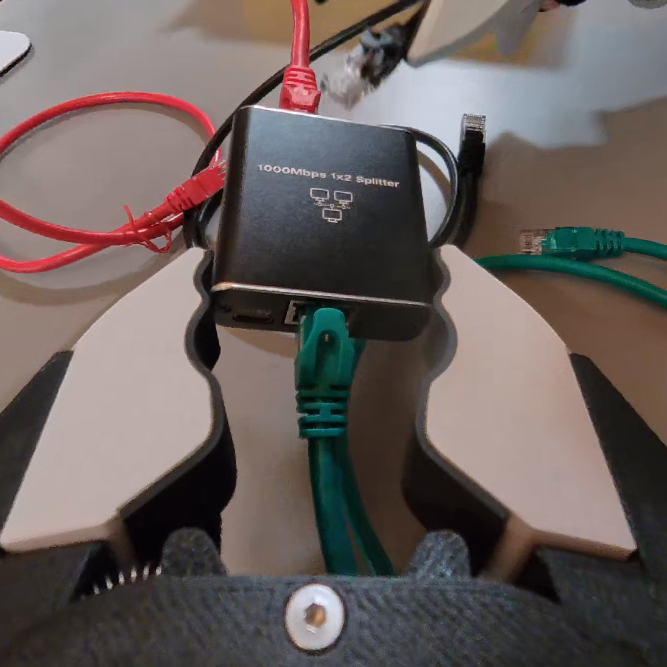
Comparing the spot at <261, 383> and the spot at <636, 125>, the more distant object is the spot at <636, 125>.
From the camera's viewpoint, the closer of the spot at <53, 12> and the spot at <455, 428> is the spot at <455, 428>.
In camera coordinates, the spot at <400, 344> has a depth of 0.202 metres.
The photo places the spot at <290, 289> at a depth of 0.108 metres.
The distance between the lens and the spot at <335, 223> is 0.117 metres.
